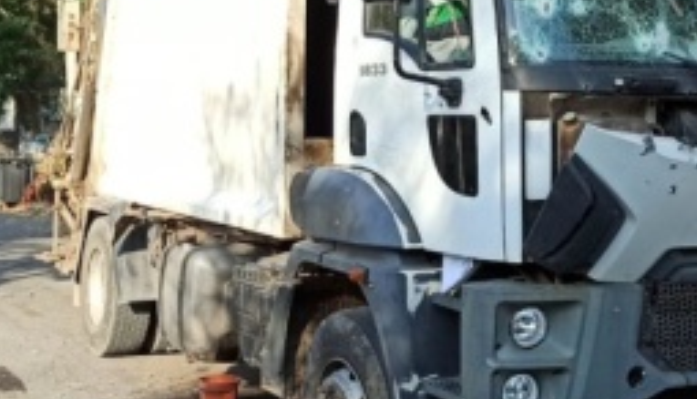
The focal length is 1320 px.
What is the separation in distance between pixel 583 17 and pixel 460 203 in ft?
2.85

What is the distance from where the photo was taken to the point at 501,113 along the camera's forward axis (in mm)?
4865

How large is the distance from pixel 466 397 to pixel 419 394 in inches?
17.0

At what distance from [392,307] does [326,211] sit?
83 cm

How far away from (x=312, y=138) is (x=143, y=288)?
3.13 m

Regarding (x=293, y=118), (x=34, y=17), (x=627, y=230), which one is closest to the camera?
(x=627, y=230)

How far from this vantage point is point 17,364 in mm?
10065

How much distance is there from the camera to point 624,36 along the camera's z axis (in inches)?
199

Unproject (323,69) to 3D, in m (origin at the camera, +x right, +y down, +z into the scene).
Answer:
(-0.12, -0.68, 6.95)

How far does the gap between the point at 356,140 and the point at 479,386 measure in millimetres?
1636

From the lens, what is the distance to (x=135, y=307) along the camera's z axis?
9.92m

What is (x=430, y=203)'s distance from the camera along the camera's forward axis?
5.37 m

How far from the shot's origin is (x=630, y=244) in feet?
15.3

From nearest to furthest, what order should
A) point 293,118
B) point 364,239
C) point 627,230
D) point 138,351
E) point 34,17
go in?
1. point 627,230
2. point 364,239
3. point 293,118
4. point 138,351
5. point 34,17

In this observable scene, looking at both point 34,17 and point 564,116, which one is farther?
point 34,17

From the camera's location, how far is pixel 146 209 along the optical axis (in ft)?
31.7

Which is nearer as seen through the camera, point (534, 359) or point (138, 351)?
point (534, 359)

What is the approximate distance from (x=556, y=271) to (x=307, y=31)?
8.61 feet

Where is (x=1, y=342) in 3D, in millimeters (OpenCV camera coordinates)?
(-2716, 1136, 11008)

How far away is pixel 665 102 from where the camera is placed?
16.5 feet

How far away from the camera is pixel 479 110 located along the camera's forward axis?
4.98m

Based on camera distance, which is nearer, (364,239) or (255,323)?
(364,239)

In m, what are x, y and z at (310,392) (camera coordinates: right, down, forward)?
(-0.17, 0.89, 6.23)
